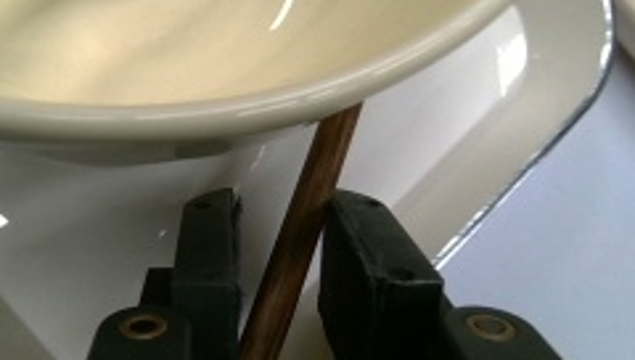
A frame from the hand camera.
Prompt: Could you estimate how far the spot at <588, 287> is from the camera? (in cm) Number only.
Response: 14.3

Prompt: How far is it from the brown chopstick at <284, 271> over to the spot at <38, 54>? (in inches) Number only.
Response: 2.4

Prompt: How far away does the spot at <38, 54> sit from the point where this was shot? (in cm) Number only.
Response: 10.3

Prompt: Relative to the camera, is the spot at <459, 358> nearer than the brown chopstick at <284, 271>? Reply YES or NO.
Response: YES

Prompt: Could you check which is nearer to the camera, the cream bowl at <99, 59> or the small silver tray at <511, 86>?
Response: cream bowl

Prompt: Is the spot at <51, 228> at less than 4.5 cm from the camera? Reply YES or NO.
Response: NO

